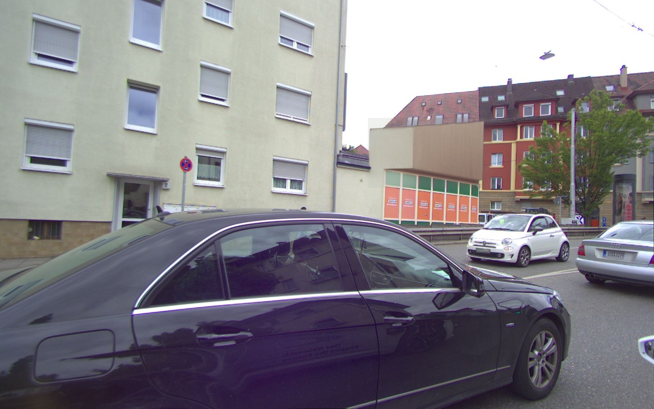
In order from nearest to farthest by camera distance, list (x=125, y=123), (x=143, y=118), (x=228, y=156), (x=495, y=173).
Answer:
(x=125, y=123) → (x=228, y=156) → (x=143, y=118) → (x=495, y=173)

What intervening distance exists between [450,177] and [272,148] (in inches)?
433

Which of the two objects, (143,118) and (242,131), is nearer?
(242,131)

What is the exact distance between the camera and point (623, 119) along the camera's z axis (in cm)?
2292

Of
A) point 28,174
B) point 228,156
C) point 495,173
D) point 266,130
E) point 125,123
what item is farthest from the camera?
point 495,173

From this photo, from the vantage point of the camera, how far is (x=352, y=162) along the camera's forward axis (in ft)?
51.0

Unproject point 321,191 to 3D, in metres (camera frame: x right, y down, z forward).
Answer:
(-0.37, -0.68, 14.74)

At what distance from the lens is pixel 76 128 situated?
1000 cm

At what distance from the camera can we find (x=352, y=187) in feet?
51.6

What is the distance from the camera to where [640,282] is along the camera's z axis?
5.95 m

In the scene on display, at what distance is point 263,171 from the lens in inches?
522

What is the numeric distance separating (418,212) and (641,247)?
39.9ft

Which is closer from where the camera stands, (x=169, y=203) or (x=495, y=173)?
(x=169, y=203)

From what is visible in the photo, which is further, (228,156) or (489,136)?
(489,136)

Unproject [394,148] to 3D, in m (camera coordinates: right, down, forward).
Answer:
(10.18, -8.72, 52.08)

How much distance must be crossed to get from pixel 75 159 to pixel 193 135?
3.51 meters

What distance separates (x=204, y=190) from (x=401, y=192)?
9.81 metres

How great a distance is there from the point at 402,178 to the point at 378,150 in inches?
1438

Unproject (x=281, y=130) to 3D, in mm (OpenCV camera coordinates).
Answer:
(-1984, -3003, 13745)

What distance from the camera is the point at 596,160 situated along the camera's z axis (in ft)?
79.3

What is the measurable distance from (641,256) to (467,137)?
46005mm

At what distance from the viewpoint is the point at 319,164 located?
14694mm

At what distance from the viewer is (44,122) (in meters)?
9.65
